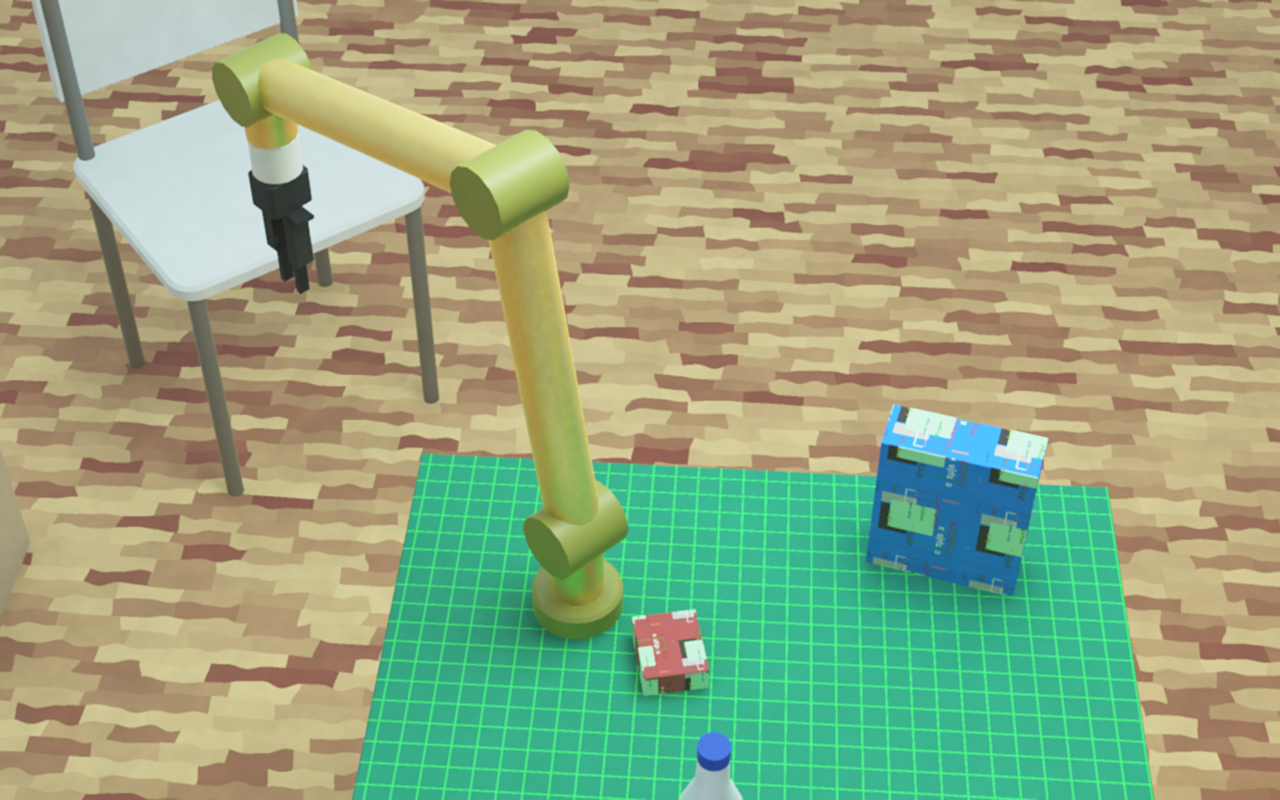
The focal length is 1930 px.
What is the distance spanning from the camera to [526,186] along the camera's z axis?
174.7 centimetres

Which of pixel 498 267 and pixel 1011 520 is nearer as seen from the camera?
pixel 498 267

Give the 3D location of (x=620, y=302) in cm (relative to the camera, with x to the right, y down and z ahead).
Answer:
(-3.6, -18.0, 356.3)

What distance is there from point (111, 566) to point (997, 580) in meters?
1.588

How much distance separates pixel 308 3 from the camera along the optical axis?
14.015 ft

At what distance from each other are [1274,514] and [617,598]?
1.548 metres

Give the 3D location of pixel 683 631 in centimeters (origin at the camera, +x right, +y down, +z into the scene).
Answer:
(4.6, 24.5, 204.8)

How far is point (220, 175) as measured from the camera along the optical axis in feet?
10.120

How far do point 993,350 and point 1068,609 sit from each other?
4.627 ft

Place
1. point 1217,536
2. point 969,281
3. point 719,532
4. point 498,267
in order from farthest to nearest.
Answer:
1. point 969,281
2. point 1217,536
3. point 719,532
4. point 498,267

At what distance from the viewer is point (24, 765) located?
282.8cm

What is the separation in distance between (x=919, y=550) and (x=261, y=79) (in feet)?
2.846

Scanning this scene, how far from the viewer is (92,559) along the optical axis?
10.211 feet

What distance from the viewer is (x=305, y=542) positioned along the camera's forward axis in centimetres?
314.0

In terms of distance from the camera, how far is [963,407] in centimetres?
337.0

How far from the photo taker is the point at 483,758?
1968 millimetres

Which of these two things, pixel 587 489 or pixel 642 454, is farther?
pixel 642 454

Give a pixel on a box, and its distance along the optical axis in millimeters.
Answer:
[670,652], 2028 millimeters
